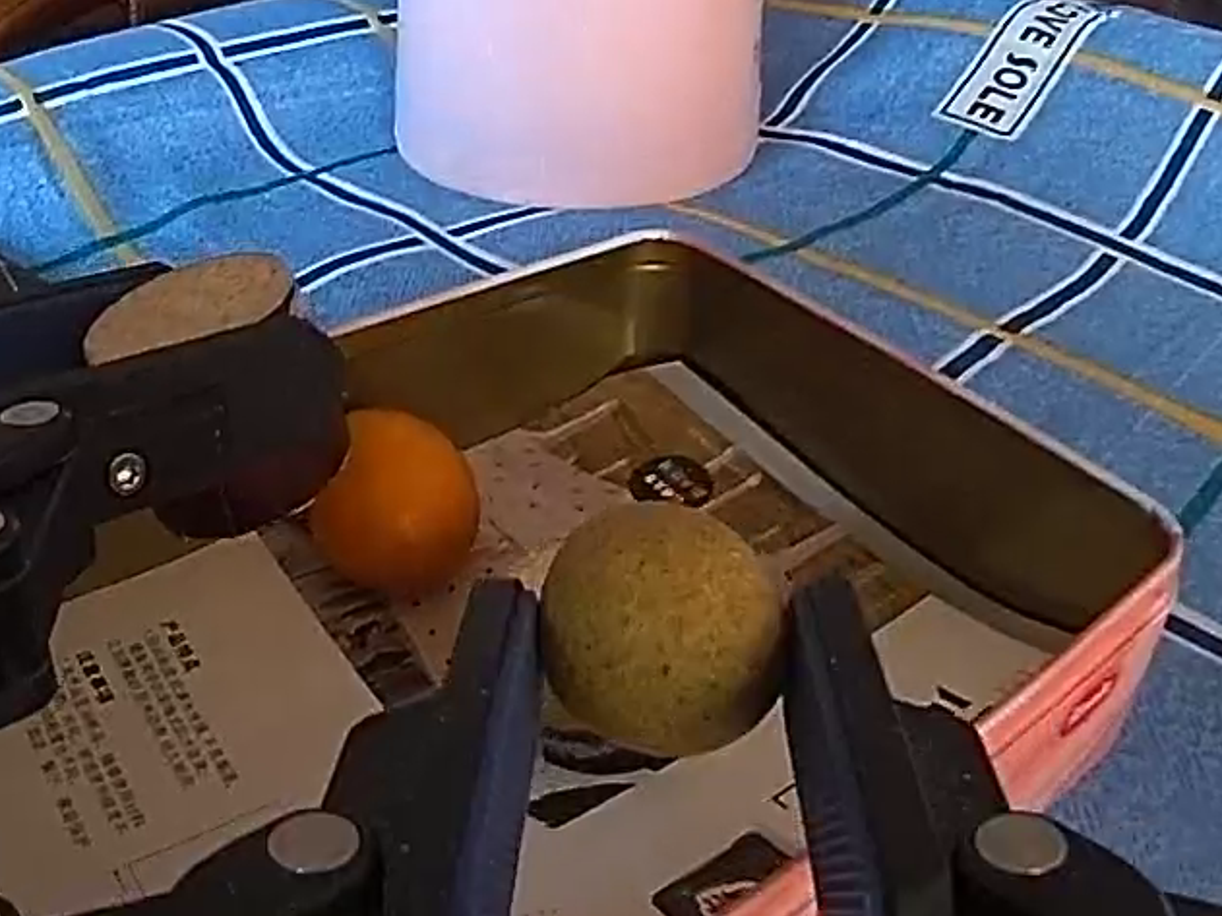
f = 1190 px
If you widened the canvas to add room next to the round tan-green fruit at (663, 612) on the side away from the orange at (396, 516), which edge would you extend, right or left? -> right
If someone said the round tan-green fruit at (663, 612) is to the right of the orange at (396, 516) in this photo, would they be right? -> yes
